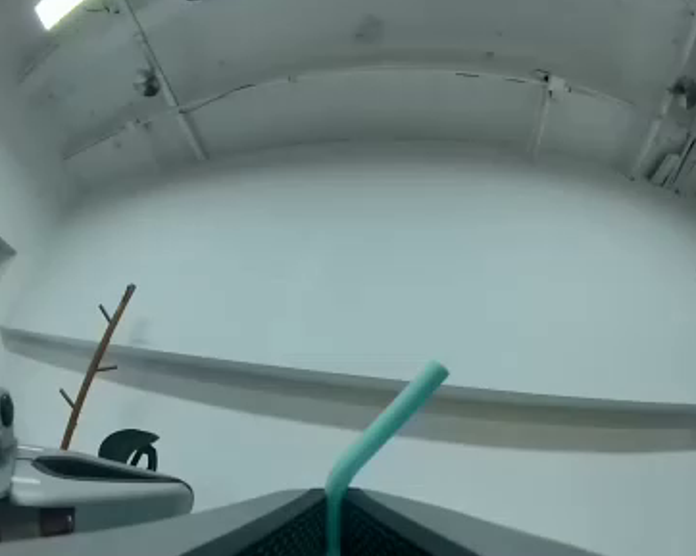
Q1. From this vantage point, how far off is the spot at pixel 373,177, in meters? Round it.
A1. 1.7m.

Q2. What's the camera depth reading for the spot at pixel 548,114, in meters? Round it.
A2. 1.6m.

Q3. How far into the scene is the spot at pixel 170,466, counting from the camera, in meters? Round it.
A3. 0.9m.

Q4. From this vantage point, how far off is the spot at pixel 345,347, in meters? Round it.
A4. 1.0m.

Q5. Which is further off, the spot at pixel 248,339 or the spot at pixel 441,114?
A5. The spot at pixel 441,114.

